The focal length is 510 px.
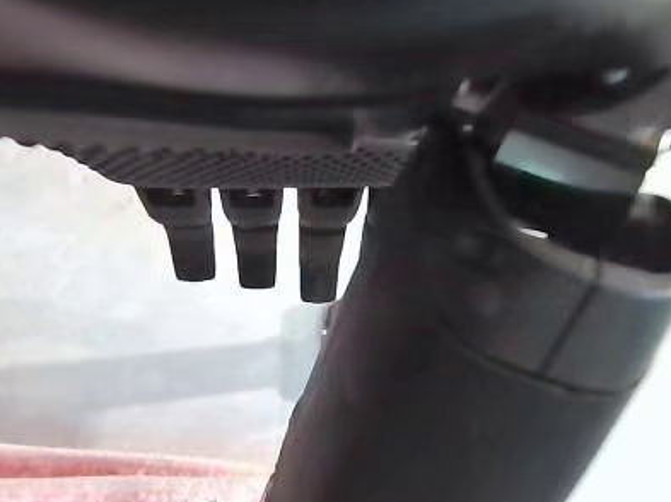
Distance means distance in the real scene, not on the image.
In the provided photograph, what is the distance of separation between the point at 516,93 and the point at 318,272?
118mm

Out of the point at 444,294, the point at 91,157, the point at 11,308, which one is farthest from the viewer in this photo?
the point at 11,308

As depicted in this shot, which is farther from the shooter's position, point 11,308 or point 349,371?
point 11,308

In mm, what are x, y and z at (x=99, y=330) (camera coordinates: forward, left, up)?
(255, 122, -41)

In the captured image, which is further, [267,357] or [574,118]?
[267,357]

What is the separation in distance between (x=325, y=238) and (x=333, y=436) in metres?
0.099

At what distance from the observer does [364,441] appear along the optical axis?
5.7 centimetres

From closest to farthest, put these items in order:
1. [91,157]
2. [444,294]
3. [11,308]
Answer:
[444,294]
[91,157]
[11,308]

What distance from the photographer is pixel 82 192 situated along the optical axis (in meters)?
0.277

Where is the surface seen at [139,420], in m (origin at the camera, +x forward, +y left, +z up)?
(0.245, 0.099, -0.086)

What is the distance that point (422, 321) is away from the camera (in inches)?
2.06

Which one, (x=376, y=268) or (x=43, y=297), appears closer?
(x=376, y=268)

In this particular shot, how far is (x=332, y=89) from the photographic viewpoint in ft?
0.179

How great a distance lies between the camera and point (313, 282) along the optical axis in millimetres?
170

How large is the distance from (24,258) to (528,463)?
27.2 cm

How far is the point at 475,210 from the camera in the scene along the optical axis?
0.164 feet

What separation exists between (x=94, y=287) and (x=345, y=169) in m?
0.222

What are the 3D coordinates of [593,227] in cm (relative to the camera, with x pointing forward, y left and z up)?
(5.3, -2.5, 0.2)

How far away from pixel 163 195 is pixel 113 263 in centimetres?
15.1

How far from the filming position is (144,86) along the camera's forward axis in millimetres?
55

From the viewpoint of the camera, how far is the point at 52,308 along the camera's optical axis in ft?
0.826

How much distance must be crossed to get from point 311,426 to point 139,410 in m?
0.214

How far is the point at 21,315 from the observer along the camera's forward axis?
0.246 metres
